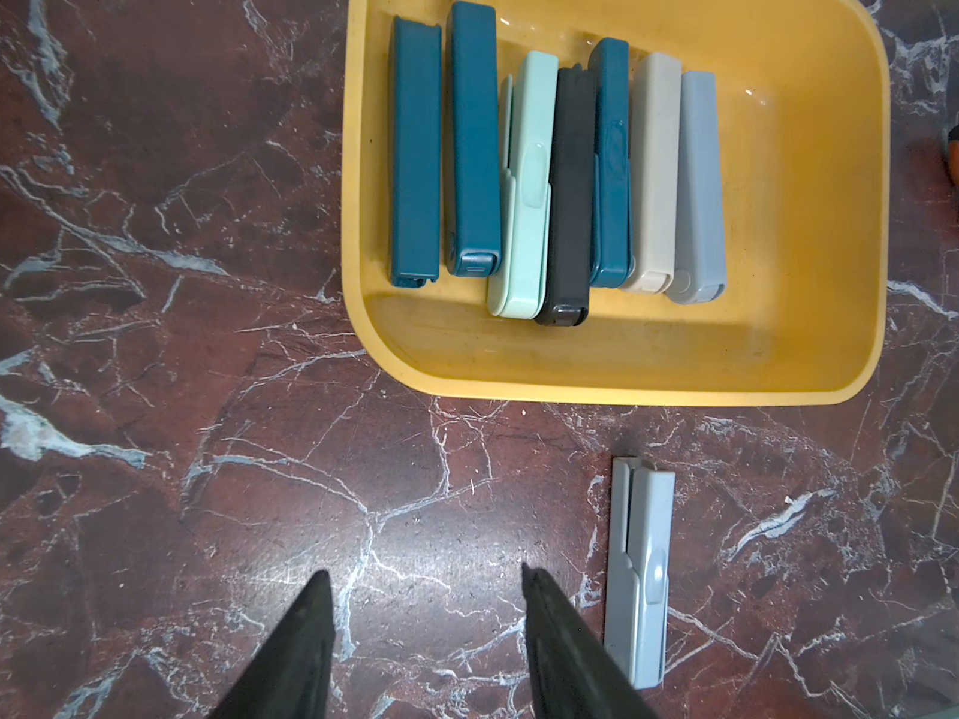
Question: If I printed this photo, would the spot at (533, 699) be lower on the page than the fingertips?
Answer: Yes.

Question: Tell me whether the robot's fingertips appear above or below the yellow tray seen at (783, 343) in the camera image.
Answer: Below.

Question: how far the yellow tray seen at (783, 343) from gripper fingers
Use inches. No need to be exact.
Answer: 14 inches.

